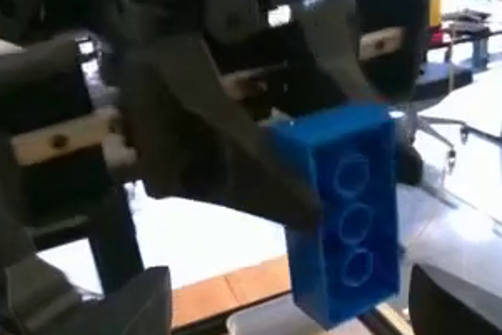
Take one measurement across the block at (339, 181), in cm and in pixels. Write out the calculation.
True span ≈ 7.4 cm
Opposite edges: (331, 109), (356, 316)
Apparent span = √((356 - 331)² + (316 - 109)²) = 209 px
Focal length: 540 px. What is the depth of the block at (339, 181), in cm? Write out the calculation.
Distance = focal length · true span / apparent span = 540 · 7.4 / 209 = 19.1 cm
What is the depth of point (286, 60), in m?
0.226
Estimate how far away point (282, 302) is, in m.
0.652
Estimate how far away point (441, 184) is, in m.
2.953
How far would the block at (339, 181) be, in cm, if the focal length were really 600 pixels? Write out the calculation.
Distance = focal length · true span / apparent span = 600 · 7.4 / 209 = 21.2 cm
